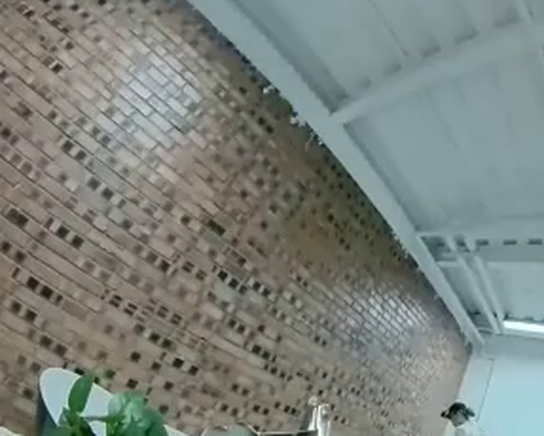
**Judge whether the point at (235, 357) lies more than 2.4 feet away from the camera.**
Yes

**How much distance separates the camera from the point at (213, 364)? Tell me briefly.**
Roughly 5.3 feet.

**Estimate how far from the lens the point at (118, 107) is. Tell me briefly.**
Depth: 5.2 feet.

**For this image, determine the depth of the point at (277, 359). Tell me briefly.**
Somewhere near 6.1 feet.

